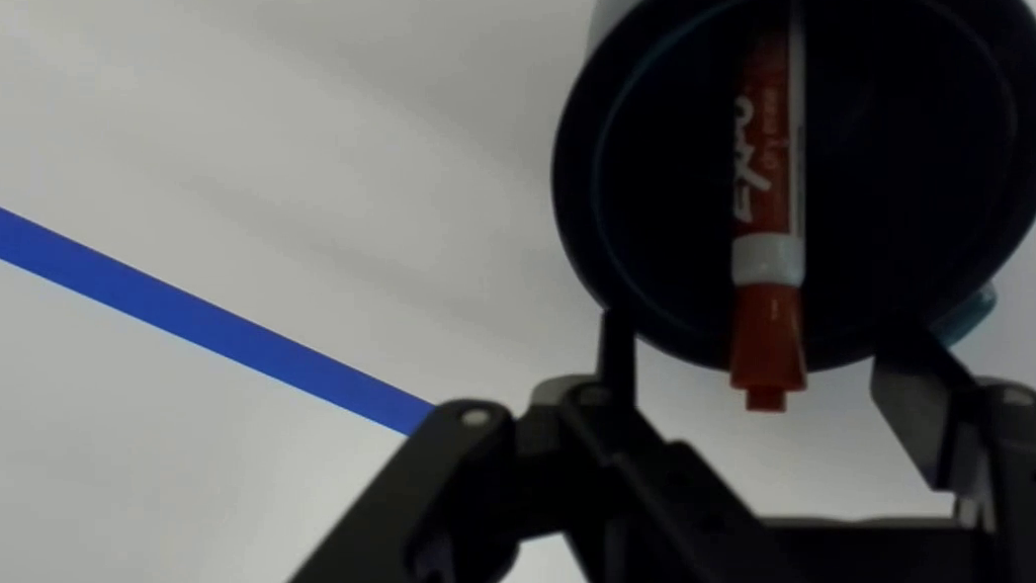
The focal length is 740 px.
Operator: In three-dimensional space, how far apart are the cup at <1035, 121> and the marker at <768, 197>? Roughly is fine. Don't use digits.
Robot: Two inches
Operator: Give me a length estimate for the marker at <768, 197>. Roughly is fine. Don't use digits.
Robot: Three inches
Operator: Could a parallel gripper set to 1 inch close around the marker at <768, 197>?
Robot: Yes
